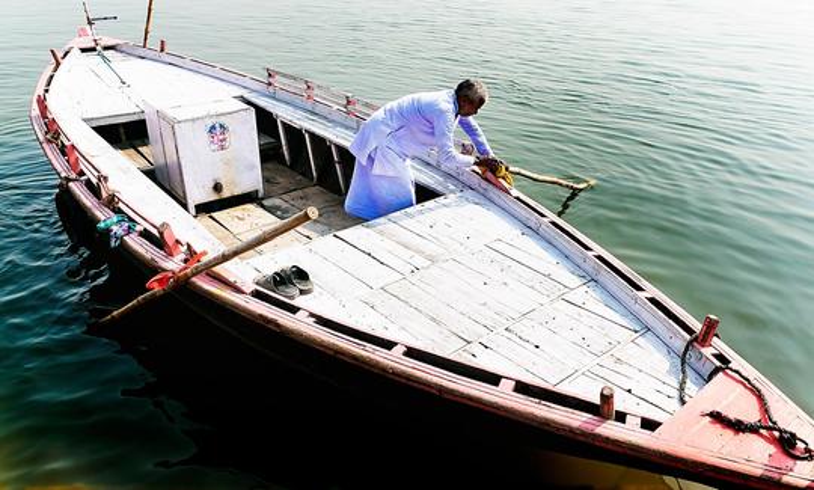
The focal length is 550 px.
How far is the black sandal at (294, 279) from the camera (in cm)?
515.6
